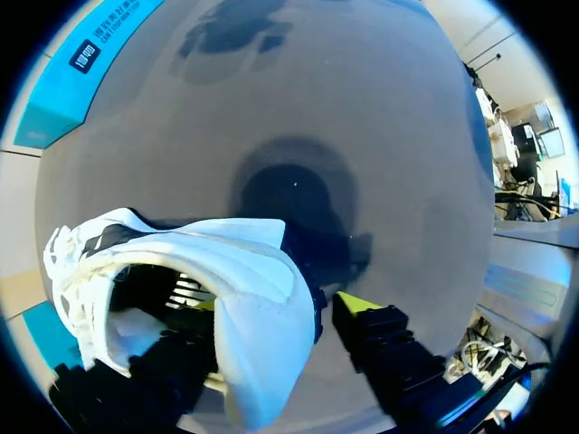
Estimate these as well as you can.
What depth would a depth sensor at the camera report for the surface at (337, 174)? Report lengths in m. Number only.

0.149

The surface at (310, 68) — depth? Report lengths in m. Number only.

0.142

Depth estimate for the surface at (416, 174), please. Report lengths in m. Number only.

0.150

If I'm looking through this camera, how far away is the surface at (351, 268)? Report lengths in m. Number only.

0.153

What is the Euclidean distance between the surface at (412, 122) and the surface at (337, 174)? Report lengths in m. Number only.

0.110

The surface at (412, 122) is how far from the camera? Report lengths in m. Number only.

0.147

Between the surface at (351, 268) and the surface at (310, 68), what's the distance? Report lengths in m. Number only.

0.192

